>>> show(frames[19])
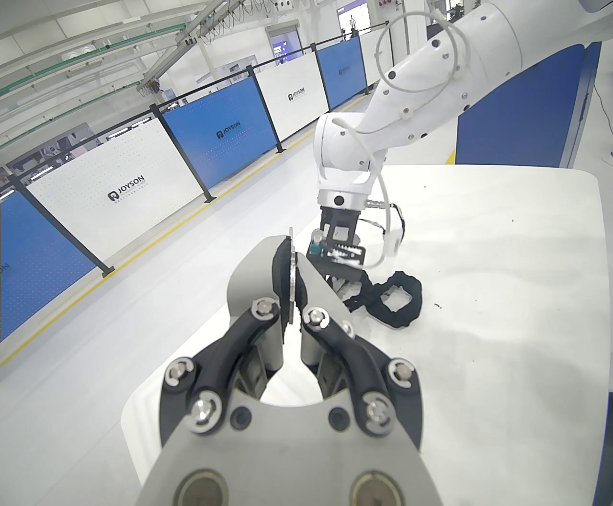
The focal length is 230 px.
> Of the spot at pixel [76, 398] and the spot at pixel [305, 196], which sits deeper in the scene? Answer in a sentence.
The spot at pixel [305, 196] sits farther back.
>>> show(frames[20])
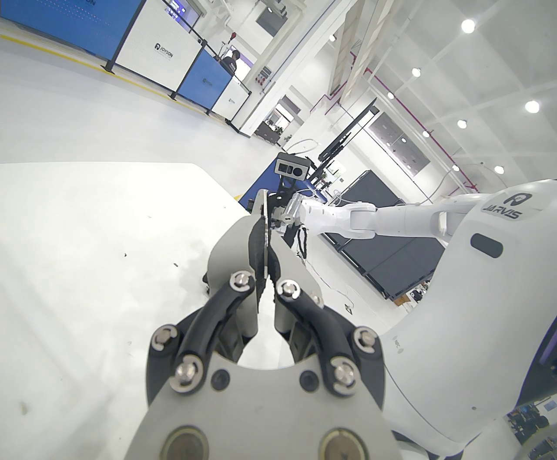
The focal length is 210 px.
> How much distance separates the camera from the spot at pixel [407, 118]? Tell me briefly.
About 5.67 meters.
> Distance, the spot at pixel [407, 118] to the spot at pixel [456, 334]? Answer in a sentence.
I'd say 7.38 meters.
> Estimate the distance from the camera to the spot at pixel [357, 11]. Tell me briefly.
Somewhere near 3.80 meters.
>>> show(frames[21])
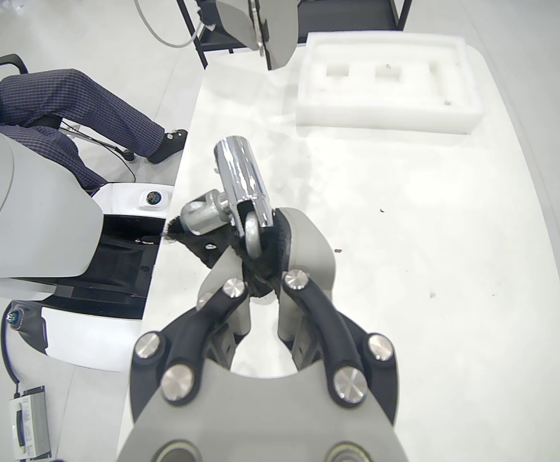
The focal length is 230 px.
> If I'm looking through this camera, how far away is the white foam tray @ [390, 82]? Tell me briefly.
0.39 meters.
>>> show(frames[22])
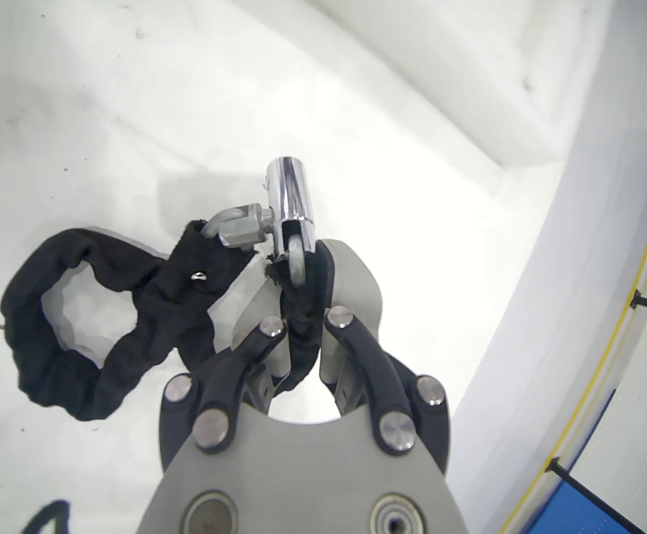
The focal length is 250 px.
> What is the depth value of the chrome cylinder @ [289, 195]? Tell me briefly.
0.10 meters, roughly.
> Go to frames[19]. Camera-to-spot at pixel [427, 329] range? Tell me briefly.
Around 0.35 meters.
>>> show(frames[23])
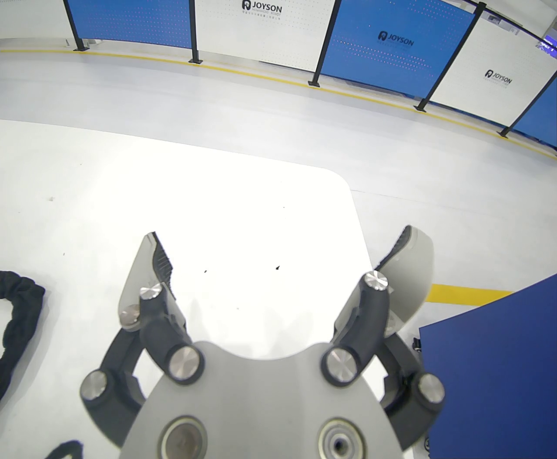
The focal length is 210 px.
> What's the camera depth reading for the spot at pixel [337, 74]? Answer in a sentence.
I'd say 2.37 meters.
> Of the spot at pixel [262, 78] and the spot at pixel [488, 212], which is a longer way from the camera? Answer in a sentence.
It would be the spot at pixel [262, 78].
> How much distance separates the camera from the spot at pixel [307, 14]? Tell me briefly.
About 1.94 meters.
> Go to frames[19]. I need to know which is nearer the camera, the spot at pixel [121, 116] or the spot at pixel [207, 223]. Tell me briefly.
The spot at pixel [207, 223].
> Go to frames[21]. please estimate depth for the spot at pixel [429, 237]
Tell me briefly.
Roughly 0.33 meters from the viewpoint.
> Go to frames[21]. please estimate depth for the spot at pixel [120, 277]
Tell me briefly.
0.70 meters, roughly.
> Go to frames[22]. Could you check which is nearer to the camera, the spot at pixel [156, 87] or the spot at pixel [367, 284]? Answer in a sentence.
That would be the spot at pixel [367, 284].
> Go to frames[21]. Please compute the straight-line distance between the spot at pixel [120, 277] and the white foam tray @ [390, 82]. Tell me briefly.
Somewhere around 0.88 meters.
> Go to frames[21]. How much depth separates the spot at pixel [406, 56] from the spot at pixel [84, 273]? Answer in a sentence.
It's 0.25 meters farther away.
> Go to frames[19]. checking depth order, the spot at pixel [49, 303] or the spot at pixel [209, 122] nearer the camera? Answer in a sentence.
The spot at pixel [49, 303] is nearer the lens.
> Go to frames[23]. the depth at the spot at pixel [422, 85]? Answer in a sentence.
The camera is 2.36 meters from the spot at pixel [422, 85].
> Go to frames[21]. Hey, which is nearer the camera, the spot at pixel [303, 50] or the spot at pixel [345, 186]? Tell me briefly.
The spot at pixel [345, 186], by the look of it.
